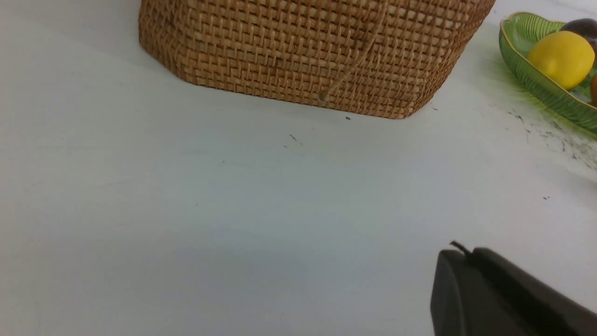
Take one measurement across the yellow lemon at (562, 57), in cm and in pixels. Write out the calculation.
Actual size ≈ 5.9 cm
Edges: (548, 76), (580, 35)
Apparent size = √((580 − 548)² + (76 − 35)²) = 52 px
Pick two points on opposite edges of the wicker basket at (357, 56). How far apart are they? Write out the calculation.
Actual size ≈ 22.7 cm
Edges: (156, 59), (457, 59)
Apparent size = 457 − 156 = 301 px
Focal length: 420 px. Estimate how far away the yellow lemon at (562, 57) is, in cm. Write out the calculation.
Distance from the camera = focal length × actual size / apparent size = 420 × 5.9 / 52 = 47.7 cm
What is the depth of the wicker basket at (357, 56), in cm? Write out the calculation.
Distance from the camera = focal length × actual size / apparent size = 420 × 22.7 / 301 = 31.7 cm
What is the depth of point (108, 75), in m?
0.294
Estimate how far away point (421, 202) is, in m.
0.314
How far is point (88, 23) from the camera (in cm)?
32.8
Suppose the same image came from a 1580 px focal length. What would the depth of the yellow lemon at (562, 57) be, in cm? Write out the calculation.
Distance from the camera = focal length × actual size / apparent size = 1580 × 5.9 / 52 = 179.3 cm
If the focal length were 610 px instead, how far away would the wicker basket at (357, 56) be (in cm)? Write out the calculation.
Distance from the camera = focal length × actual size / apparent size = 610 × 22.7 / 301 = 46.0 cm
